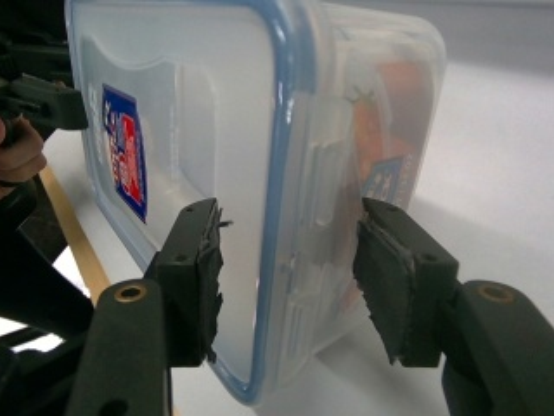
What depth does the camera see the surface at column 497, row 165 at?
16.7 centimeters.
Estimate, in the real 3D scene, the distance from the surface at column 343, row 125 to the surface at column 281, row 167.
1.9 centimeters.
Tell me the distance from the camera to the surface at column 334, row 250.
10.7 centimeters.
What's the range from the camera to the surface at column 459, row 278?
15.4 centimeters.
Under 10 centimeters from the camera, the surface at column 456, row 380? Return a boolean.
True
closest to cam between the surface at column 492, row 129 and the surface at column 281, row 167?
The surface at column 281, row 167.
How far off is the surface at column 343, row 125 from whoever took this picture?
8.9 centimeters.
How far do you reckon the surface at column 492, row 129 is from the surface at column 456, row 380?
14.1 centimeters.
